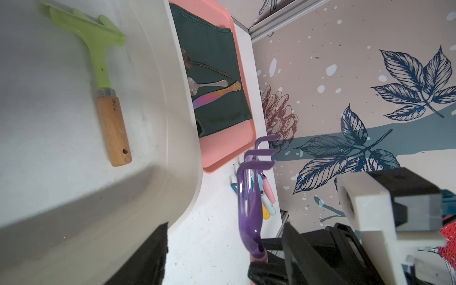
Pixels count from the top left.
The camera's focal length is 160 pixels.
Which direction and how far sideways to align the fingertips with the box at (x=173, y=123)? A rough figure will do. Reply in plain English.
Measured sideways from the fingers, the position of the box at (x=173, y=123) is 3 in to the left.

How far forward is the box at (x=173, y=123), measured from the fingertips along where the gripper points? A rough figure will do. Reply in plain English.
Looking down the gripper's axis, the fingertips are behind the box at (x=173, y=123) by 6 in.

Tell me the sideways distance I'd have to cover to line up with the light green rake at (x=108, y=99). A rough figure will do. Reply in plain English.
Lining my fingers up with the light green rake at (x=108, y=99) takes a sideways move of 5 in to the left.

How far must I push the gripper forward so the fingertips line up with the light green rake at (x=108, y=99)? A rough figure will do. Reply in plain English.
The axial distance from the jaws to the light green rake at (x=108, y=99) is 5 in.

